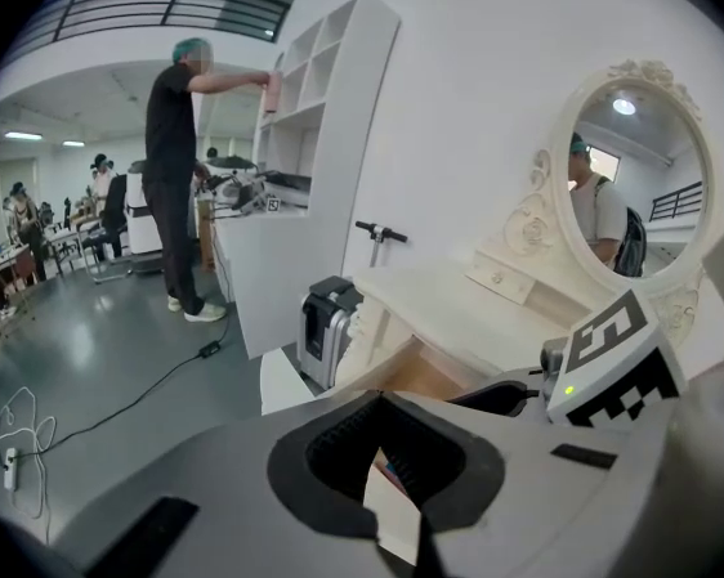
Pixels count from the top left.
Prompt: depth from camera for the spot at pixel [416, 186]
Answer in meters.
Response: about 0.690 meters

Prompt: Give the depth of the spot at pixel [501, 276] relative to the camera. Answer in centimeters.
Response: about 41.2 centimeters

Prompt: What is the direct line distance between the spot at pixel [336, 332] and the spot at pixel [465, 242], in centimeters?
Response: about 52.6 centimeters

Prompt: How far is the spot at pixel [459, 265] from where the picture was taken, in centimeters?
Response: about 58.1 centimeters

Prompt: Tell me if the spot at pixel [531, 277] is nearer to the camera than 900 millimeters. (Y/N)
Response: Y

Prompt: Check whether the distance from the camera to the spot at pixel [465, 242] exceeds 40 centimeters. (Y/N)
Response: Y

